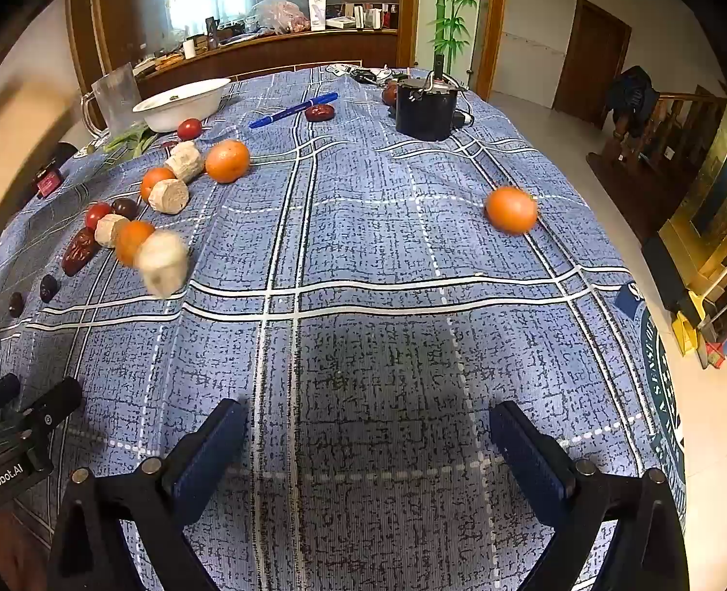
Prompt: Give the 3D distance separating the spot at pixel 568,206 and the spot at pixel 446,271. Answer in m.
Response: 0.12

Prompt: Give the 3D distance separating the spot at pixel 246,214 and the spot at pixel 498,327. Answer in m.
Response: 0.17

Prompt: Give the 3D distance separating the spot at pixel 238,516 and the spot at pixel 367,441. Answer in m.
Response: 0.06

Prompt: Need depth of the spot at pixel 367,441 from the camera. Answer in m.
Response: 0.10

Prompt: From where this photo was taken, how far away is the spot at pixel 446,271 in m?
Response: 0.15

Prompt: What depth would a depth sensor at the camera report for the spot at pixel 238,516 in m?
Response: 0.08

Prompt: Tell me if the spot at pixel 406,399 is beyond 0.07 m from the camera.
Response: yes

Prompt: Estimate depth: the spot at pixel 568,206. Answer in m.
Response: 0.17

